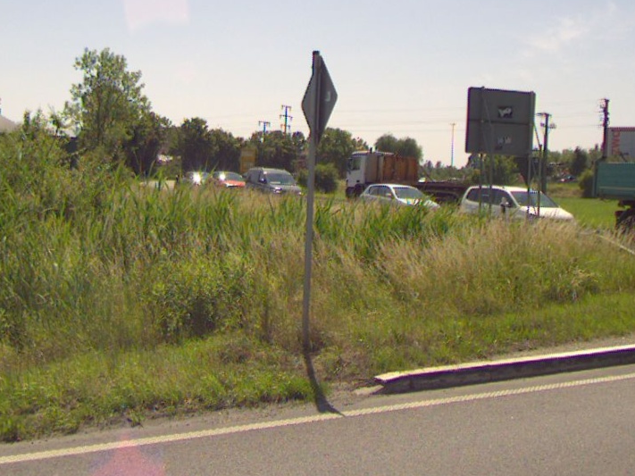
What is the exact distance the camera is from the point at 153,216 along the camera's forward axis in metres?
11.2

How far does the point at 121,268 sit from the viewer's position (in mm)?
9564

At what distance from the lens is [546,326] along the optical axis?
984 cm

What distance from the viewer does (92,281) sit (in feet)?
28.0

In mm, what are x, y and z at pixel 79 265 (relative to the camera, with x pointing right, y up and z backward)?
(-2501, -289, -8997)

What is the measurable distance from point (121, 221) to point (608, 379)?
5.34 meters

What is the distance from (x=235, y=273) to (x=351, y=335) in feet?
7.73

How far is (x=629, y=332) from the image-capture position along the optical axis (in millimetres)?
10448

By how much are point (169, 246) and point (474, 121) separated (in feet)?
45.9

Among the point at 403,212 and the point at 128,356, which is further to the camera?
the point at 403,212

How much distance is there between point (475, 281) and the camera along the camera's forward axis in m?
11.9

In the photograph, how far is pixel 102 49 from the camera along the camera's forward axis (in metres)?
67.7

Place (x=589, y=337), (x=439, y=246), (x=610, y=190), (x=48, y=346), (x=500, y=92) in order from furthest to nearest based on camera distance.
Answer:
1. (x=610, y=190)
2. (x=500, y=92)
3. (x=439, y=246)
4. (x=589, y=337)
5. (x=48, y=346)

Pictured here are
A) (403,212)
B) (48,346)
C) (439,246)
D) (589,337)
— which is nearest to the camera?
(48,346)

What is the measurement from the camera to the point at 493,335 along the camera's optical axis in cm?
908

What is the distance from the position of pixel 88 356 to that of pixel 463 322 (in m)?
3.96

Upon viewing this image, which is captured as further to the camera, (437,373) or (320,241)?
(320,241)

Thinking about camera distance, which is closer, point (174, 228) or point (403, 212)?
point (174, 228)

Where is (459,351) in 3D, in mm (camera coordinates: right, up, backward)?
(1263, -997, -8443)

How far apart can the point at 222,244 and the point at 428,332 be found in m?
3.64

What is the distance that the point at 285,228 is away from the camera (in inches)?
417

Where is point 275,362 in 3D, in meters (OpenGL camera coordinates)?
(-0.37, -1.01, -7.55)

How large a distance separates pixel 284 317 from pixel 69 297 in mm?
2154
